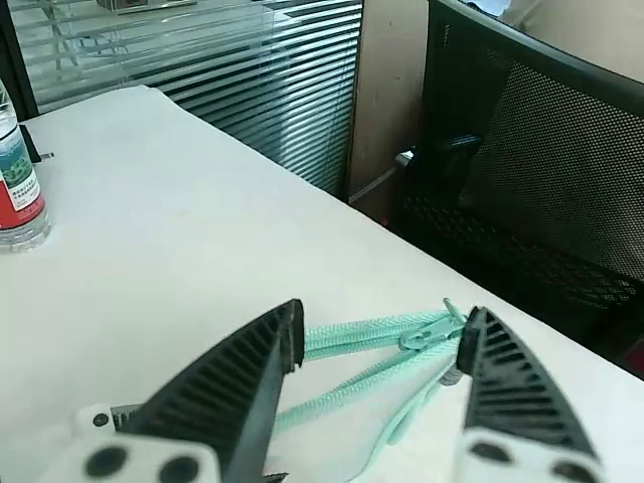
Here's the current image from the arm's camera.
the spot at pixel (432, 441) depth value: 374 mm
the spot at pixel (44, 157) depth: 554 mm
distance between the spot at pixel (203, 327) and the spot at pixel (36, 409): 138 mm
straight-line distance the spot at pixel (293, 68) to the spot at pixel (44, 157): 624 mm
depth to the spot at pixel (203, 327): 417 mm
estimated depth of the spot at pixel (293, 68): 1039 mm
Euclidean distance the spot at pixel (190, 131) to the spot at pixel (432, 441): 512 mm
